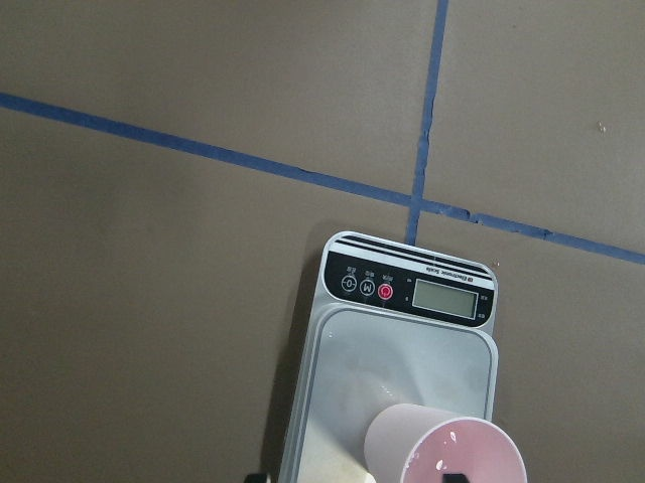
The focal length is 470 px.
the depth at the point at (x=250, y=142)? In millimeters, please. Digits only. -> 363
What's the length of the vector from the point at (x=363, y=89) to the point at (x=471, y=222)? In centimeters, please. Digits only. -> 14.5
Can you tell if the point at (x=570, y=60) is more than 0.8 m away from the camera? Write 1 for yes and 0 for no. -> 0
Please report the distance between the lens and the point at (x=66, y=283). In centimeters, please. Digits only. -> 32.3
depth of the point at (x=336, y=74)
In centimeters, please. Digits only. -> 38.5
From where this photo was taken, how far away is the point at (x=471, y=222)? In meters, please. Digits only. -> 0.402
